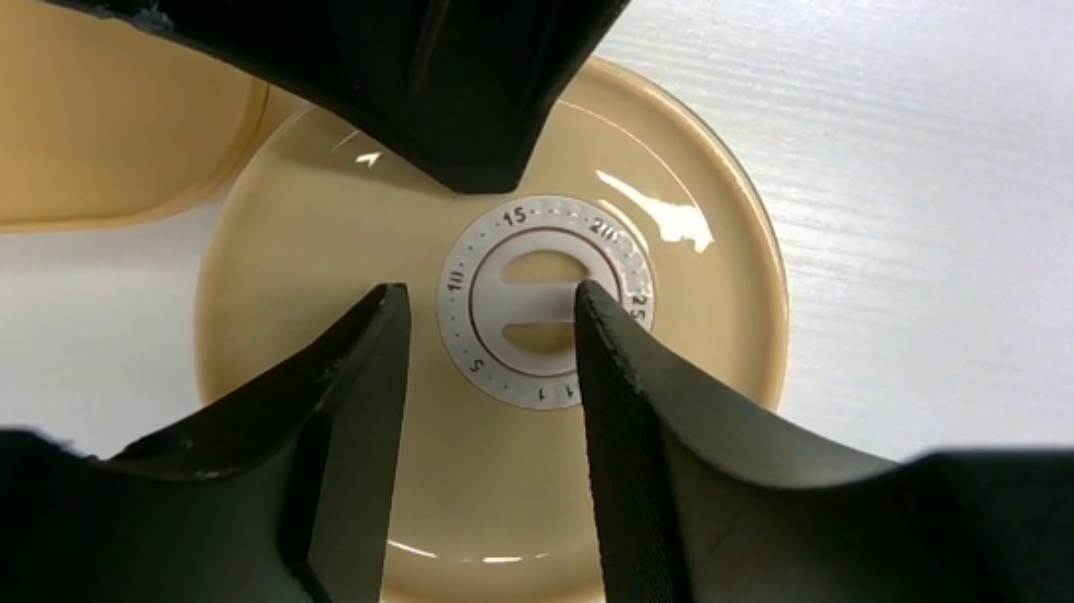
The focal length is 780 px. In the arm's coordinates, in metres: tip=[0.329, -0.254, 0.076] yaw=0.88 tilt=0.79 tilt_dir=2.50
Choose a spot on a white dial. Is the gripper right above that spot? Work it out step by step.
White dial: pixel (481, 305)
Going straight down, the gripper lands at: (486, 301)
Offset right in the image ≈ -0.001 m
Offset up in the image ≈ -0.001 m
Image right, in the arm's axes = (cos(yaw), sin(yaw)) = (cos(0.88), sin(0.88)) = (0.637, 0.771)
Image up, in the arm's axes = (-sin(yaw), cos(yaw)) = (-0.771, 0.637)
Move = offset right * image right + offset up * image up = -0.001 * (0.637, 0.771) + (-0.001) * (-0.771, 0.637) = (0.000, -0.001) m
Target = tip + move = (0.329, -0.254) + (0.000, -0.001) = (0.329, -0.255) m
Length of the move = sqrt(0.000^2 + (-0.001)^2) = 0.001 m
Lined up (within 0.02 m)? 0.001 < 0.02, so yes
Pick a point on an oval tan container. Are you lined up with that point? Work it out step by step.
Oval tan container: pixel (631, 196)
Going straight down, the gripper lands at: (486, 301)
Offset right in the image ≈ 0.027 m
Offset up in the image ≈ 0.020 m
Image right, in the arm's axes = (cos(yaw), sin(yaw)) = (cos(0.88), sin(0.88)) = (0.637, 0.771)
Image up, in the arm's axes = (-sin(yaw), cos(yaw)) = (-0.771, 0.637)
Move = offset right * image right + offset up * image up = 0.027 * (0.637, 0.771) + 0.020 * (-0.771, 0.637) = (0.002, 0.034) m
Target = tip + move = (0.329, -0.254) + (0.002, 0.034) = (0.331, -0.220) m
Length of the move = sqrt(0.002^2 + 0.034^2) = 0.034 m
Lined up (within 0.02 m)? 0.034 >= 0.02, so no
